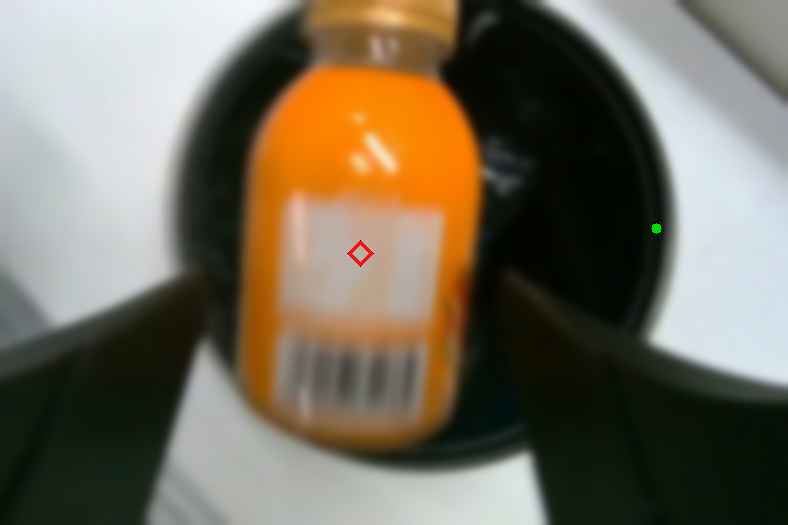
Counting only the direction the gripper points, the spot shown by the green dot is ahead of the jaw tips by 7 cm.
